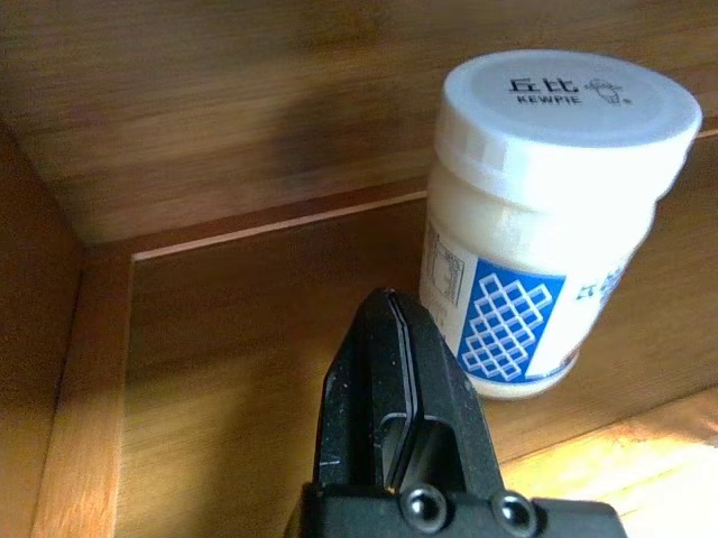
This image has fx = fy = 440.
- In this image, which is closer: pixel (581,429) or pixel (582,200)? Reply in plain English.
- The closer one is pixel (582,200).
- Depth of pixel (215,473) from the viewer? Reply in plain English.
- Around 13.5 centimetres.
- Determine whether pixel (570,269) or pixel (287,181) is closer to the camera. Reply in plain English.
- Looks like pixel (570,269).
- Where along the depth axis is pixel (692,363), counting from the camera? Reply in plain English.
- Close to 15.8 centimetres.
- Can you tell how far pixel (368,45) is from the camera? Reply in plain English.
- Somewhere near 18.4 centimetres.
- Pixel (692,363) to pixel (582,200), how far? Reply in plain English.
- Around 10.9 centimetres, point to point.
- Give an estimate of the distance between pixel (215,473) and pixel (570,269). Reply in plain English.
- Straight line: 11.8 centimetres.
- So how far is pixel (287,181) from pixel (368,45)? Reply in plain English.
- Around 7.2 centimetres.
